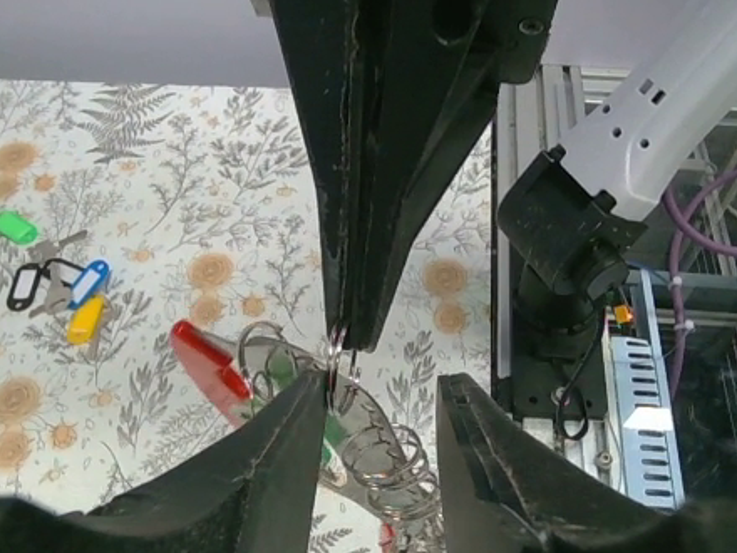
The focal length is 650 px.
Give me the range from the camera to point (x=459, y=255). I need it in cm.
56.9 cm

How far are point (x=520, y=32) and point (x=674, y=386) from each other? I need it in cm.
41.2 cm

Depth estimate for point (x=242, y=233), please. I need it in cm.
59.6 cm

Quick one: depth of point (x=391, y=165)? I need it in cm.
13.2 cm

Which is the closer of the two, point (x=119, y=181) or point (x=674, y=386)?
point (x=674, y=386)

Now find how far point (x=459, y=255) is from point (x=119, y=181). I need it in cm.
33.7 cm

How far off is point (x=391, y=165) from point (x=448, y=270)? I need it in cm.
43.3 cm

